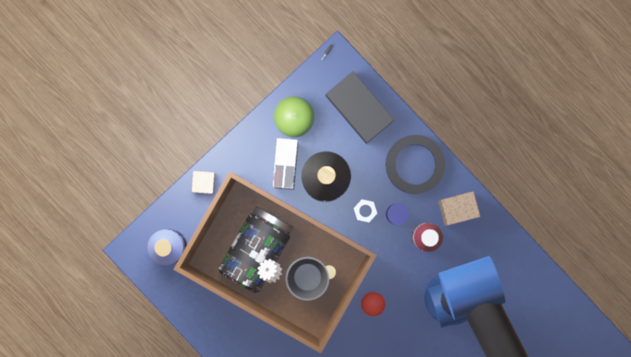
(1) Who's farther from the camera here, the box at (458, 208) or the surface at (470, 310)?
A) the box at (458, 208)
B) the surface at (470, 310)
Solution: A) the box at (458, 208)
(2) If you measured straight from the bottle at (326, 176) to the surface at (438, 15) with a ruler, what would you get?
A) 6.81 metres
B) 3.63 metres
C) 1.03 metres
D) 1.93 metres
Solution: C) 1.03 metres
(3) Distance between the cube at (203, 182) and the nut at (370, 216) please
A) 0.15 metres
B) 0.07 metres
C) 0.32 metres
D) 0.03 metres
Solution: C) 0.32 metres
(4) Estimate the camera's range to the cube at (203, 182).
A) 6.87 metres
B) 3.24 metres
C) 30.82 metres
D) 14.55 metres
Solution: B) 3.24 metres
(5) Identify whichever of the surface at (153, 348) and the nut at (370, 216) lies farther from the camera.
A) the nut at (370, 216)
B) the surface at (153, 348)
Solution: B) the surface at (153, 348)
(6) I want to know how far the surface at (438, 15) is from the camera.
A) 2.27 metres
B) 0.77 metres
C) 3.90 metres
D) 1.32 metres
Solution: C) 3.90 metres
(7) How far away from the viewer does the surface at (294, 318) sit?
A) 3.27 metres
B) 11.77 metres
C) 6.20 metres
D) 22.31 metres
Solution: A) 3.27 metres
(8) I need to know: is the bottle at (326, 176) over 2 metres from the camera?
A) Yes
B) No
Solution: A) Yes
